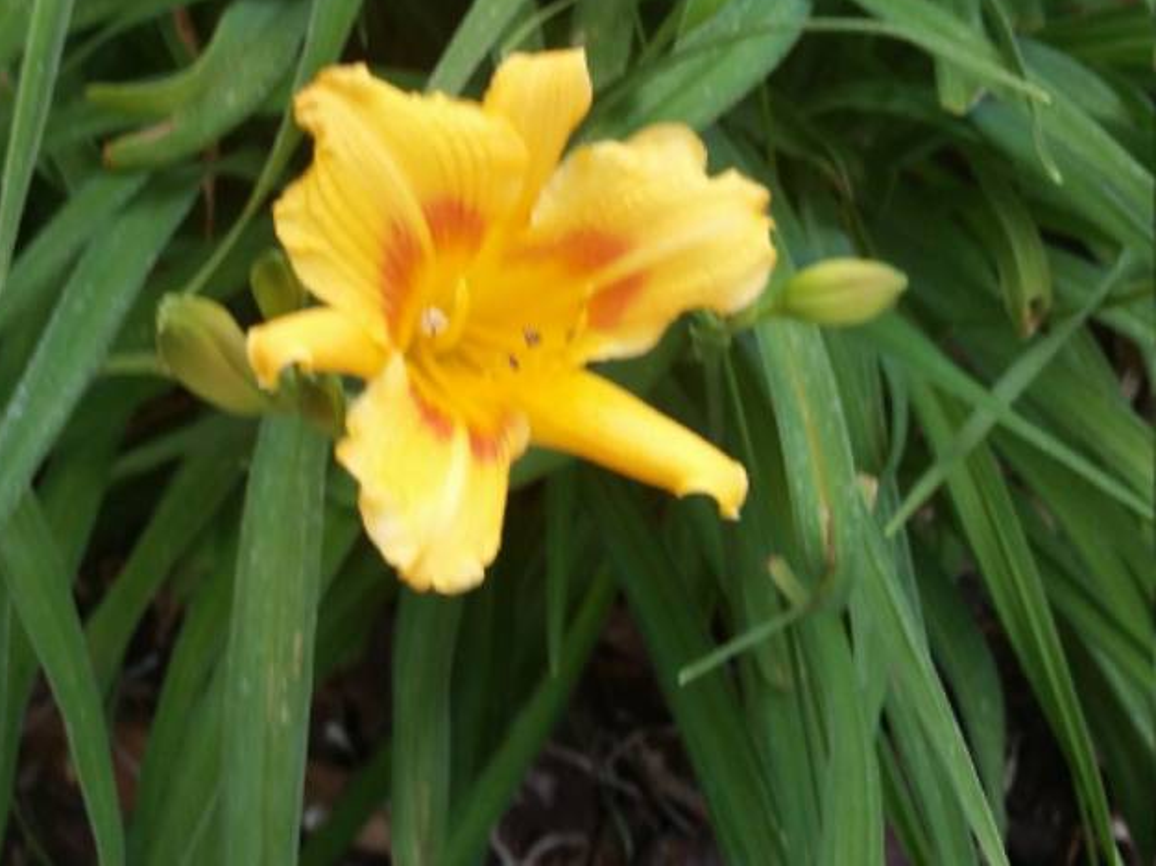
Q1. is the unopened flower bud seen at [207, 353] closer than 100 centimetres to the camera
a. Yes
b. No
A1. a.

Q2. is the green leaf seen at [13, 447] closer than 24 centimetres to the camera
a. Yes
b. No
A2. b.

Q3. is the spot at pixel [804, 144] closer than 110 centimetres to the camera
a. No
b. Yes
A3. b.

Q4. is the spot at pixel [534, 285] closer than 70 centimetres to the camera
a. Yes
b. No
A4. a.

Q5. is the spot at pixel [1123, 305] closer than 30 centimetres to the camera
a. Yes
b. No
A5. b.

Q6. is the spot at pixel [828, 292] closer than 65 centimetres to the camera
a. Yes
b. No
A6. a.

